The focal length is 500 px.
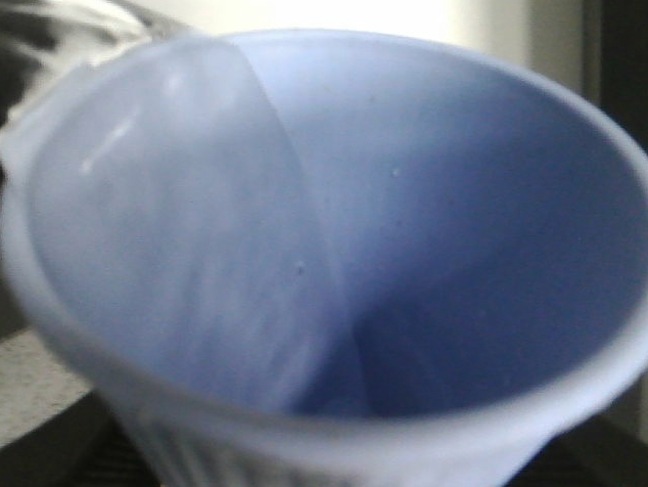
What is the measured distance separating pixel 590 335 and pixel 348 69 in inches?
2.36

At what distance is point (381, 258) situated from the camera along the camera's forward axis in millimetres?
115

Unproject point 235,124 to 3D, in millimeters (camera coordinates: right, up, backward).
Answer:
(-17, 23, -96)

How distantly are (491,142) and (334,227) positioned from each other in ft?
0.13

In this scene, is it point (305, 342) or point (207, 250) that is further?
point (305, 342)

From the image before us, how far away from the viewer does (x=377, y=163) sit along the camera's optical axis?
4.03 inches

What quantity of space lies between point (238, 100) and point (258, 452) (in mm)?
61

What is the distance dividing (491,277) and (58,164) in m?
0.08

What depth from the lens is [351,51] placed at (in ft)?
0.30

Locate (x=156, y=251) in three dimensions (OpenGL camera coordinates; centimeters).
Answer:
(-3.0, -0.1, -9.2)

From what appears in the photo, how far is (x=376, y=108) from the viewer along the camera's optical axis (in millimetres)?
96

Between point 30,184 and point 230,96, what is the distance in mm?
42

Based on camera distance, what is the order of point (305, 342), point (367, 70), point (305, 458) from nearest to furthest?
point (305, 458)
point (367, 70)
point (305, 342)

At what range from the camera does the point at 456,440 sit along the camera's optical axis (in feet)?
0.24

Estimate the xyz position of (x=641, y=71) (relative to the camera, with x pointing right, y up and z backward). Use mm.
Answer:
(134, 73, -213)

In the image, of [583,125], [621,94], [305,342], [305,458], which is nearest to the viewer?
[305,458]

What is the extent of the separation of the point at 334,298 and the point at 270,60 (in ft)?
0.20

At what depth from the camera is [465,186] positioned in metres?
0.09

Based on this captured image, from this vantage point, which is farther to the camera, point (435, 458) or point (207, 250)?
point (207, 250)

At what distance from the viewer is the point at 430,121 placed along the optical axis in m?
0.09

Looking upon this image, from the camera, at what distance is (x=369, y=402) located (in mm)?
147

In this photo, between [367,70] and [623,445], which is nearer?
[623,445]

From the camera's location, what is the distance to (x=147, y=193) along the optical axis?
86 millimetres
